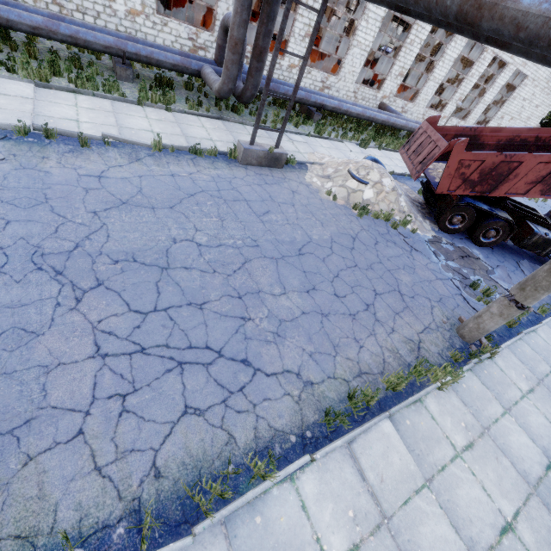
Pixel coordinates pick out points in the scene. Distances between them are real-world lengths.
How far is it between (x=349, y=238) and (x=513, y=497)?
6405 millimetres

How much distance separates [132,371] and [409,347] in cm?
550

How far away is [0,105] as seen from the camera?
23.7 ft

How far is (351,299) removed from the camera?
660cm

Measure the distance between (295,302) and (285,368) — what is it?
61.6 inches

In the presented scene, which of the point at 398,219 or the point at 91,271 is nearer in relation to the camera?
the point at 91,271

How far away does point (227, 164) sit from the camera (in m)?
9.12

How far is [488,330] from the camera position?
6.51 m

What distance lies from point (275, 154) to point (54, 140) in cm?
626

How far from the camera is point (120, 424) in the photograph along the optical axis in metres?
3.50

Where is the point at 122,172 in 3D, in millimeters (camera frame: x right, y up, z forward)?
(-3889, 2618, 7012)

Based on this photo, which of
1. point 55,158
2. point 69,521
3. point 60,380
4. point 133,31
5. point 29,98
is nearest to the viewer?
point 69,521

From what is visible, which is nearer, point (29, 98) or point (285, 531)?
point (285, 531)

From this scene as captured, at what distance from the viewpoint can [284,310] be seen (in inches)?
223

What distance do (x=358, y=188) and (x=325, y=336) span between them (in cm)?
682

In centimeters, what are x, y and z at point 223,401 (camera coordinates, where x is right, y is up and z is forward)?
(-77, -187, 409)

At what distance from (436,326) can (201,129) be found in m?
10.2

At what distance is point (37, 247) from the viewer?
4801 mm

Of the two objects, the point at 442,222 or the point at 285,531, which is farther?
the point at 442,222

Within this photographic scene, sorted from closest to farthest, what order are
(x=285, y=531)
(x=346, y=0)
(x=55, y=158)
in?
(x=285, y=531)
(x=55, y=158)
(x=346, y=0)

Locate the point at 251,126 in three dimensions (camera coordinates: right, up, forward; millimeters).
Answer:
(-1056, 6663, 12289)

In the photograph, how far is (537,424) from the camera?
5824 mm

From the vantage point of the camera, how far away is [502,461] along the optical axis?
4.95m
